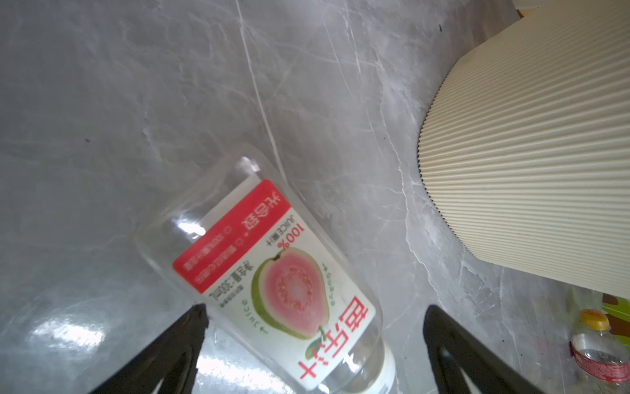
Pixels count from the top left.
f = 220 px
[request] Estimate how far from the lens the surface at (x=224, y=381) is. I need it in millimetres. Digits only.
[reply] 132
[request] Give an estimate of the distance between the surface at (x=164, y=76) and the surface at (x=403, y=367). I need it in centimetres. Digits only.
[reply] 27.8
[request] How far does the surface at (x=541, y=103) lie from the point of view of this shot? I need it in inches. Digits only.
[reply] 5.5
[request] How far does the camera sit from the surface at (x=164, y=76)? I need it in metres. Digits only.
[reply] 0.122
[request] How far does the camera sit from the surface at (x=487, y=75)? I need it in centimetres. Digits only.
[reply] 18.8
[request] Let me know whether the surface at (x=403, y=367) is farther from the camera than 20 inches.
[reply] no
